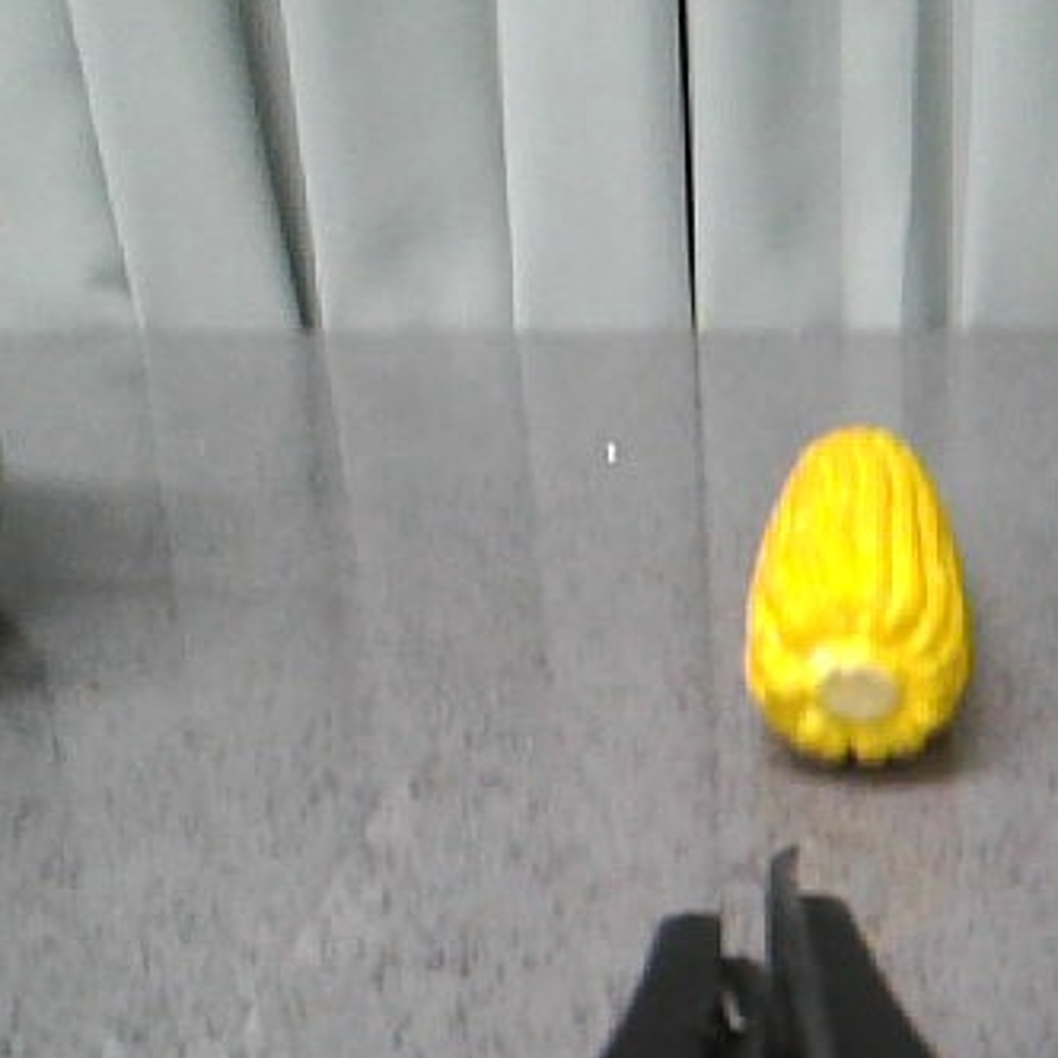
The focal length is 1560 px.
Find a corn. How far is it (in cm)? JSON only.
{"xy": [858, 597], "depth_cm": 34.2}
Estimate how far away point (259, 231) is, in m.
0.776
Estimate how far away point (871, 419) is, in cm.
62.3
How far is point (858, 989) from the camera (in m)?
0.098
